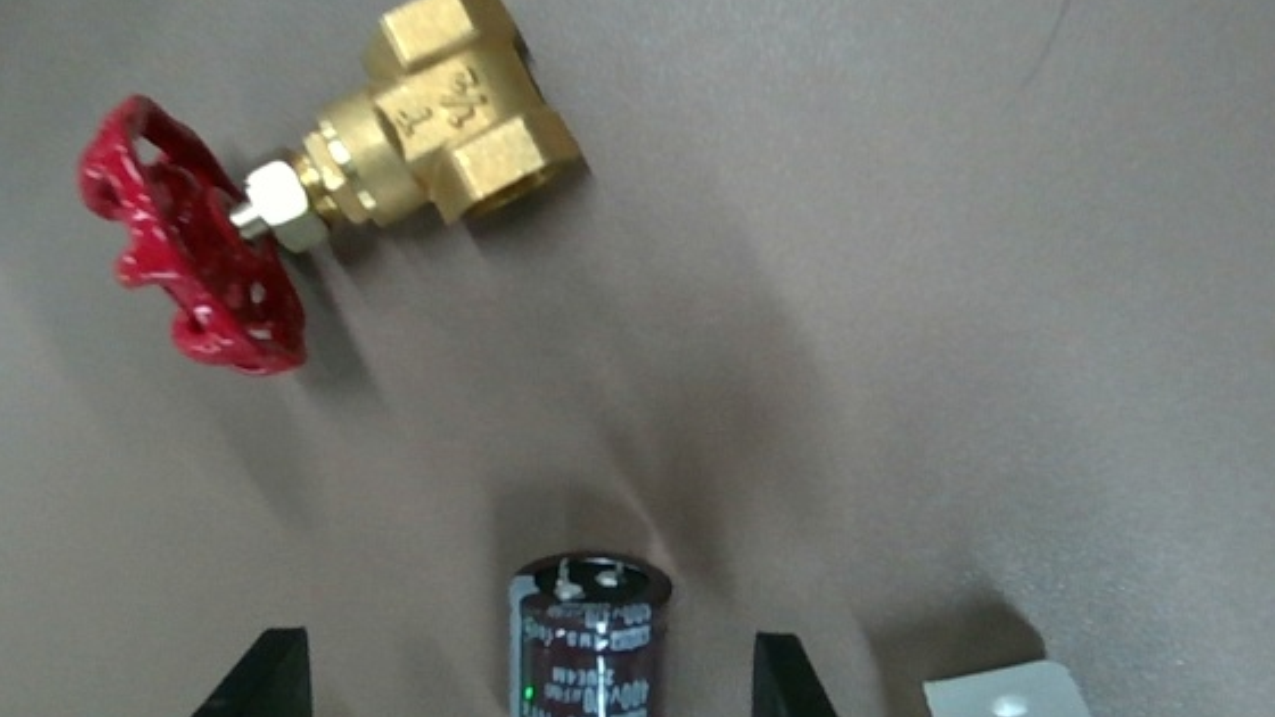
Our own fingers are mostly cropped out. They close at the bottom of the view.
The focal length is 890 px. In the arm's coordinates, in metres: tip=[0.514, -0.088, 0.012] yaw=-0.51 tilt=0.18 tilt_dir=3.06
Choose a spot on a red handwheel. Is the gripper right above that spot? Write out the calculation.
Red handwheel: at (199, 242)
Where the gripper would land: (530, 691)
Gap right in the image ~ -0.050 m
Gap up in the image ~ 0.084 m
Image right, in the arm's axes = (cos(yaw), sin(yaw)) = (cos(-0.51), sin(-0.51)) = (0.873, -0.488)
Image up, in the arm's axes = (-sin(yaw), cos(yaw)) = (0.488, 0.873)
Move = gap right * image right + gap up * image up = -0.050 * (0.873, -0.488) + 0.084 * (0.488, 0.873) = (-0.003, 0.098) m
Target = tip + move = (0.514, -0.088) + (-0.003, 0.098) = (0.511, 0.010) m
Distance to move = sqrt((-0.003)**2 + 0.098**2) = 0.098 m
Lined up (within 0.02 m)? 0.098 >= 0.02, so no
